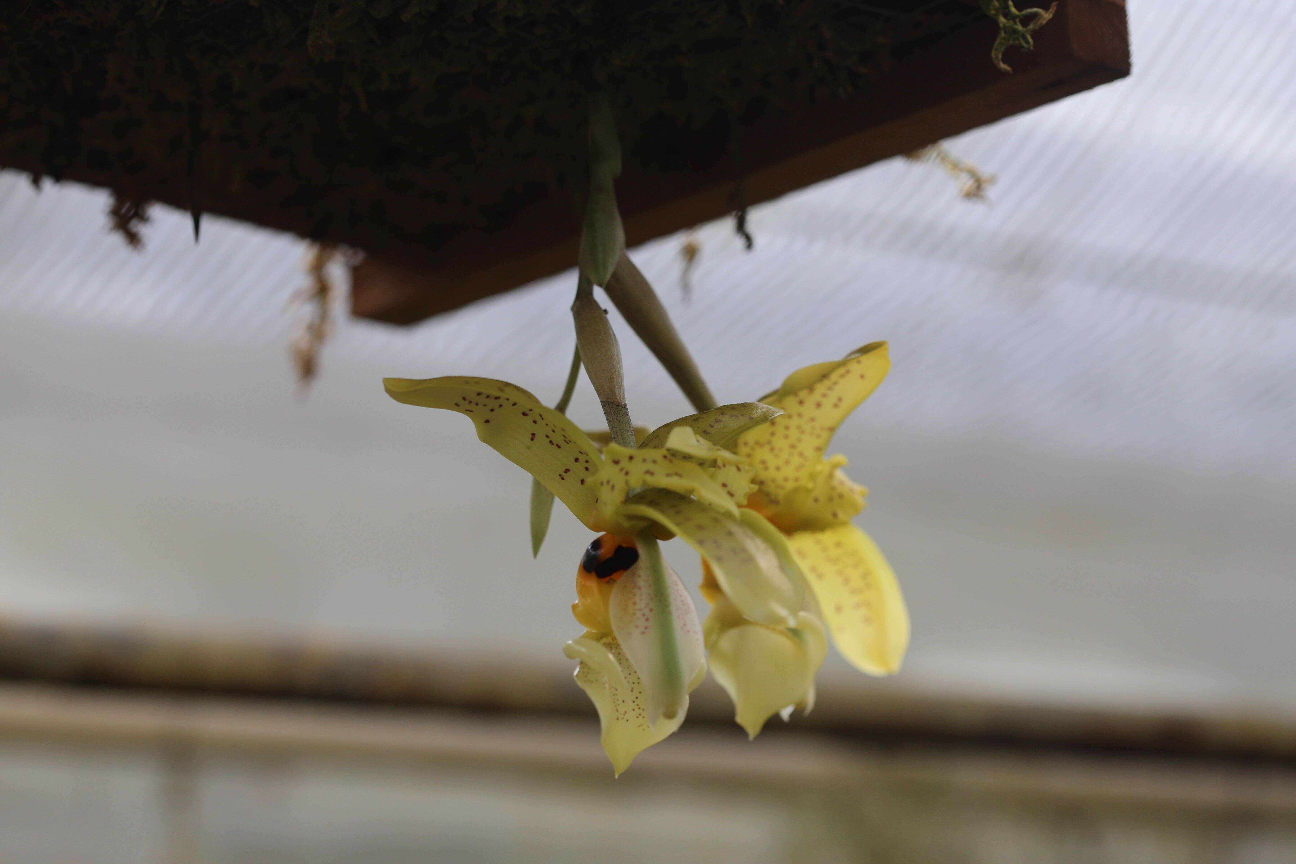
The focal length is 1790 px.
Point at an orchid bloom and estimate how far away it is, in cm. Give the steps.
Pixel: (629, 556)
Opposite edges: (500, 381), (703, 672)
Size in the image = √((703 - 500)² + (672 - 381)²) = 355 px
True size ≈ 9.6 cm
Depth = focal length · true size / size in the image = 1790 · 9.6 / 355 = 48.4 cm
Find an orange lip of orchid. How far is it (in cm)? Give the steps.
Pixel: (601, 578)
Opposite edges: (585, 627), (617, 535)
Size in the image = √((617 - 585)² + (627 - 535)²) = 97 px
True size ≈ 2.7 cm
Depth = focal length · true size / size in the image = 1790 · 2.7 / 97 = 49.8 cm
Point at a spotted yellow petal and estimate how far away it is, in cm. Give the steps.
Pixel: (517, 432)
Opposite edges: (382, 380), (595, 488)
Size in the image = √((595 - 382)² + (488 - 380)²) = 239 px
True size ≈ 6.7 cm
Depth = focal length · true size / size in the image = 1790 · 6.7 / 239 = 50.2 cm
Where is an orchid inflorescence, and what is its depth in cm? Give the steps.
Pixel: (700, 503)
Opposite edges: (591, 114), (798, 705)
Size in the image = √((798 - 591)² + (705 - 114)²) = 626 px
True size ≈ 17.6 cm
Depth = focal length · true size / size in the image = 1790 · 17.6 / 626 = 50.3 cm
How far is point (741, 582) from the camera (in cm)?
46.1
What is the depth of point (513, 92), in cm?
60.1
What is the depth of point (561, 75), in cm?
58.7
